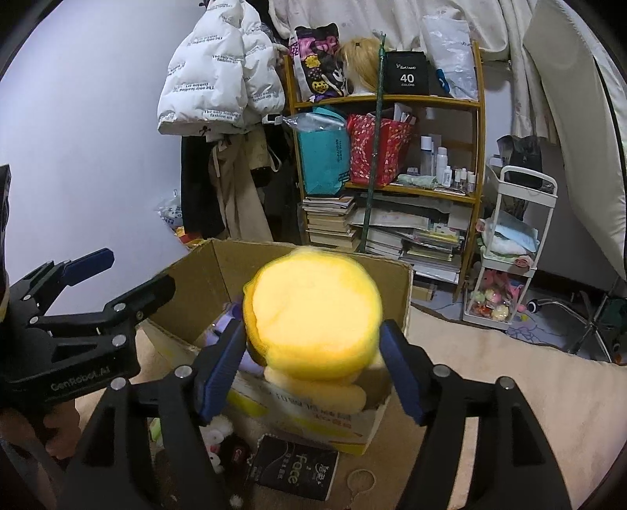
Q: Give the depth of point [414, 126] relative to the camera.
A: 727mm
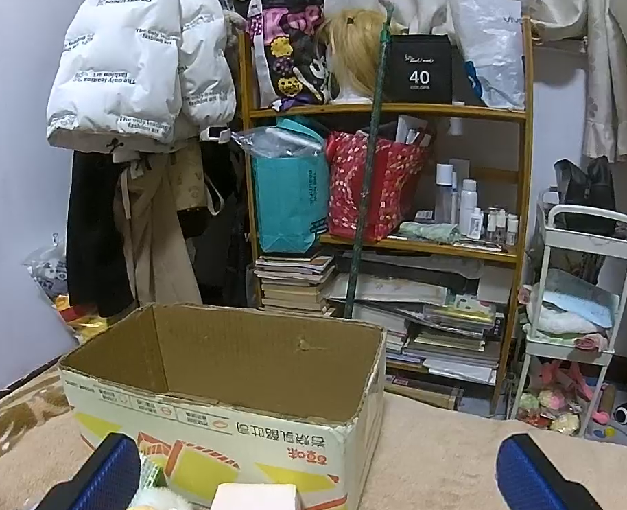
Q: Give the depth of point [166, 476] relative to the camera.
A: 286mm
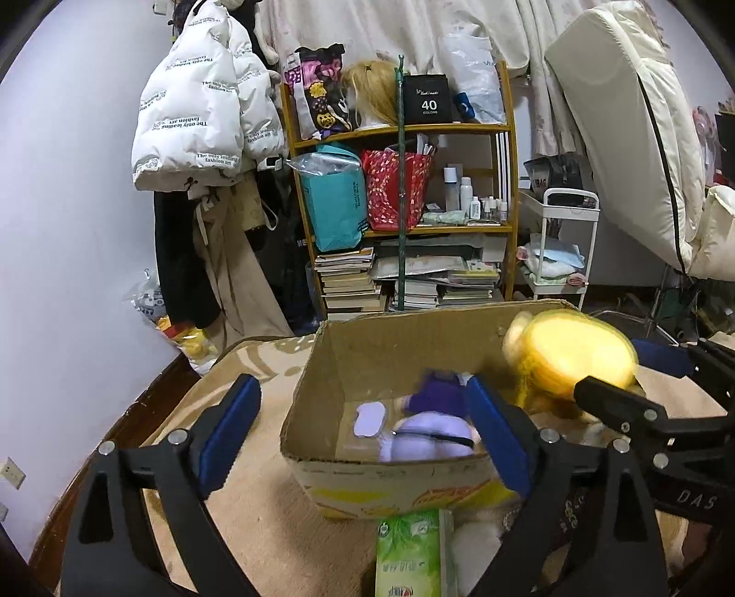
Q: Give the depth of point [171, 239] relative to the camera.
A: 704mm
